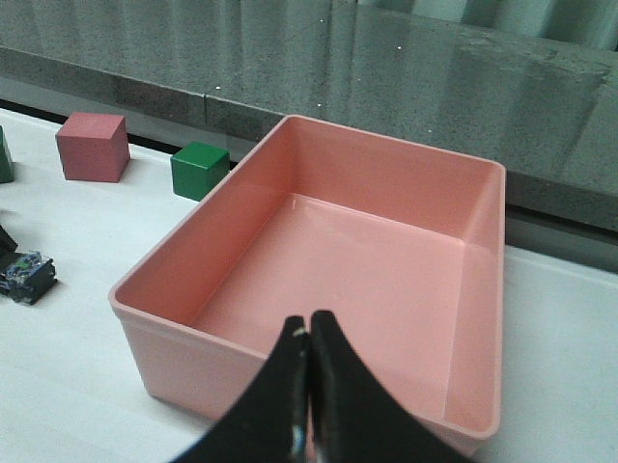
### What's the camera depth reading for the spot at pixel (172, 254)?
About 0.353 m from the camera.

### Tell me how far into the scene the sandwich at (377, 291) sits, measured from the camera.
I'd need a view that shows the sandwich, and this one doesn't.

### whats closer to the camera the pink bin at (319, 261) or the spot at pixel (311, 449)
The spot at pixel (311, 449) is closest.

